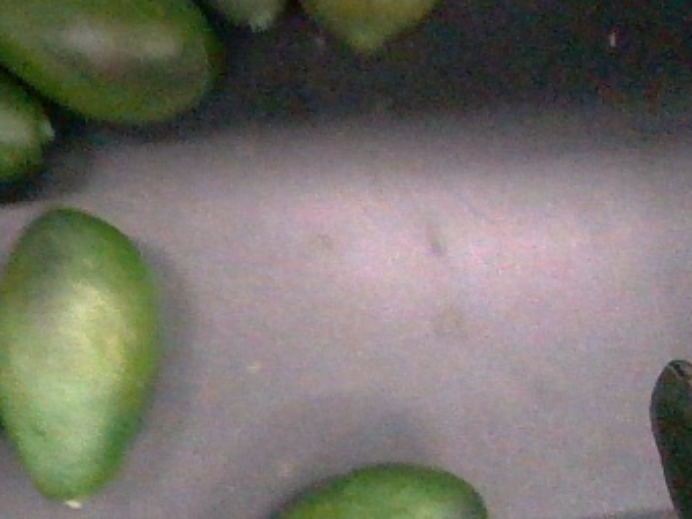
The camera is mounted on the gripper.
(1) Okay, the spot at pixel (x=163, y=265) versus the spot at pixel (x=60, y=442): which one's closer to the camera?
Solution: The spot at pixel (x=60, y=442) is closer to the camera.
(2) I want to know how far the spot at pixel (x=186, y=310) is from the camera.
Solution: 0.306 m, roughly.
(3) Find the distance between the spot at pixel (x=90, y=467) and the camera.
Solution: Estimated at 0.255 m.
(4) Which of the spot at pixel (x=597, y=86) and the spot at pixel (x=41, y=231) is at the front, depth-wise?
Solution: the spot at pixel (x=41, y=231)
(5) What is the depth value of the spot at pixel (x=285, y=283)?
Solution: It's about 0.312 m away.
